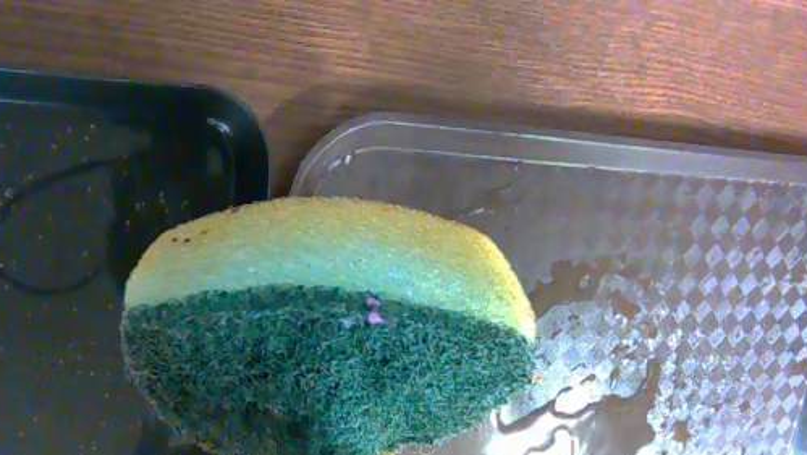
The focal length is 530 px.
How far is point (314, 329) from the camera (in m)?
0.070
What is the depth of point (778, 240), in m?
0.345
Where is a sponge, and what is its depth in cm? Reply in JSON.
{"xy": [327, 321], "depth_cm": 7.0}
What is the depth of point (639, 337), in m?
0.327
